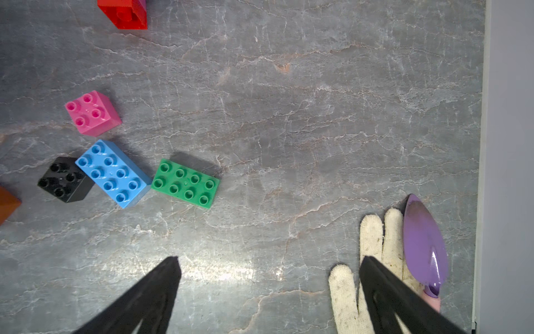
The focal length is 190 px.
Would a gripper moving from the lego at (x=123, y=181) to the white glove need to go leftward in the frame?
No

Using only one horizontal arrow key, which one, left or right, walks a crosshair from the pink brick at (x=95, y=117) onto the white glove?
Right

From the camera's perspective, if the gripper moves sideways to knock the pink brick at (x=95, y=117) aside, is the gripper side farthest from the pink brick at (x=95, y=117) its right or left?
Right

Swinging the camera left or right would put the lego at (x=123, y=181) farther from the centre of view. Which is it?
Right

